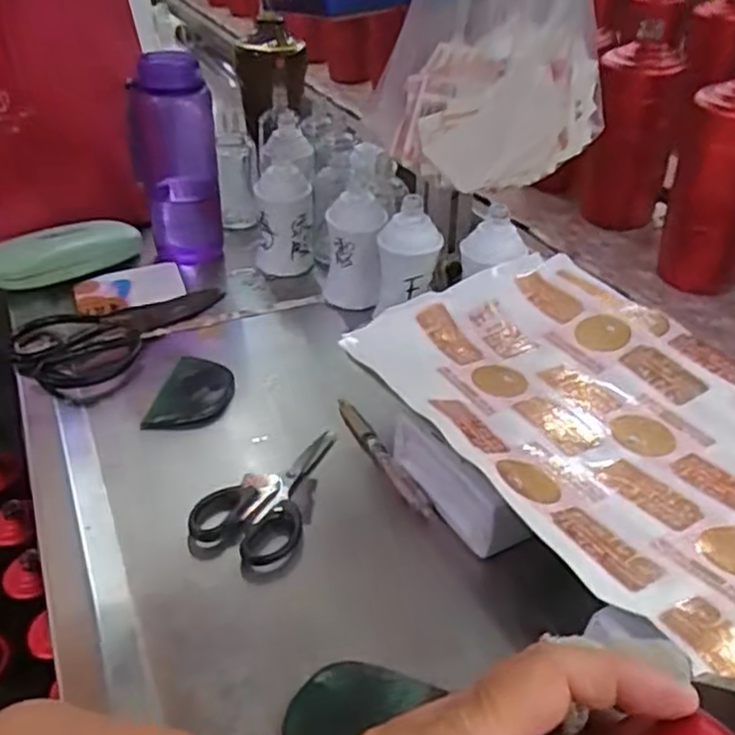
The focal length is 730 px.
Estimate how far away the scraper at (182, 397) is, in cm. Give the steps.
Edge pixels: (141, 428), (232, 373)
Physical size across the view ≈ 8.6 cm
Size in the image = √((232 − 141)² + (428 − 373)²) = 106 px
Depth = focal length × physical size ÷ size in the image = 730 × 8.6 ÷ 106 = 59.2 cm
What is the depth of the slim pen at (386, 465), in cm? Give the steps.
Edge pixels: (338, 401), (430, 516)
Physical size across the view ≈ 10.6 cm
Size in the image = √((430 − 338)² + (516 − 401)²) = 147 px
Depth = focal length × physical size ÷ size in the image = 730 × 10.6 ÷ 147 = 52.6 cm
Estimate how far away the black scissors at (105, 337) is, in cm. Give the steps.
Edge pixels: (12, 335), (221, 299)
Physical size across the view ≈ 19.3 cm
Size in the image = √((221 − 12)² + (335 − 299)²) = 212 px
Depth = focal length × physical size ÷ size in the image = 730 × 19.3 ÷ 212 = 66.5 cm
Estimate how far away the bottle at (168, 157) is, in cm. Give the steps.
Edge pixels: (163, 50), (183, 265)
Physical size across the view ≈ 22.3 cm
Size in the image = √((183 − 163)² + (265 − 50)²) = 216 px
Depth = focal length × physical size ÷ size in the image = 730 × 22.3 ÷ 216 = 75.4 cm
